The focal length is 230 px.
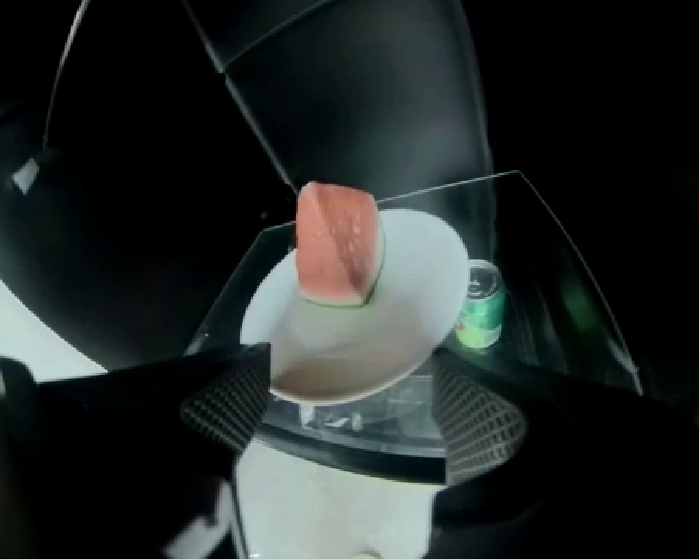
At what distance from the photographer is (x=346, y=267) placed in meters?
0.116

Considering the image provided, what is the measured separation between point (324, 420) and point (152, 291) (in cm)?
27.3

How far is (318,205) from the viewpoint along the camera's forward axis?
0.106 metres

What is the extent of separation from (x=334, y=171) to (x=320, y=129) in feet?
0.177

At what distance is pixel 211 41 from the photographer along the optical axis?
0.153 metres

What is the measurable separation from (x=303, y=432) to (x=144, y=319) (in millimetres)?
249

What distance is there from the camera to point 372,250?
12.4cm

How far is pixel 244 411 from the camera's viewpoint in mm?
75

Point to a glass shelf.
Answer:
(546, 271)

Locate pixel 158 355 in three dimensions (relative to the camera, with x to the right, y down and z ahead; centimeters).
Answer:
(-15.3, 6.7, 16.0)

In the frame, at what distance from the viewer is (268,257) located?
0.255 m

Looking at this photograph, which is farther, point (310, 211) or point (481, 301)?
point (481, 301)

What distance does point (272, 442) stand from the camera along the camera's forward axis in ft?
0.908

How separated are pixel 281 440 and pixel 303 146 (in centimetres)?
37.7

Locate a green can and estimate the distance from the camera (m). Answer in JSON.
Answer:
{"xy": [479, 302], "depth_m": 0.210}

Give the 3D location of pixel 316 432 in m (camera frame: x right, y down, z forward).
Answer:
(-0.045, 0.218, 0.311)

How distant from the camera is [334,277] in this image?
12.1 cm

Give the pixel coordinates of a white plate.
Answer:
(378, 308)
